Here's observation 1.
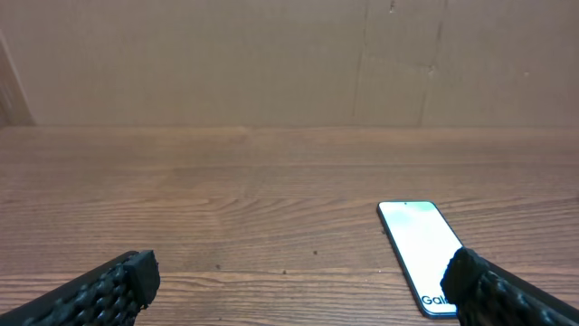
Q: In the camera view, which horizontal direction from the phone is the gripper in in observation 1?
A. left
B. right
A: A
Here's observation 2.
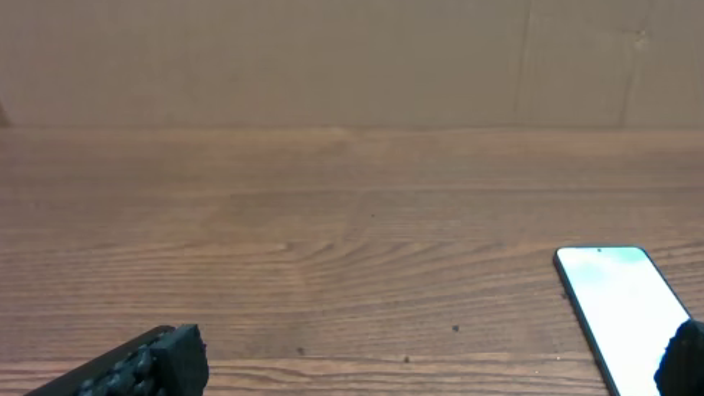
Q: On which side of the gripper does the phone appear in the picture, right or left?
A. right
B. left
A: A
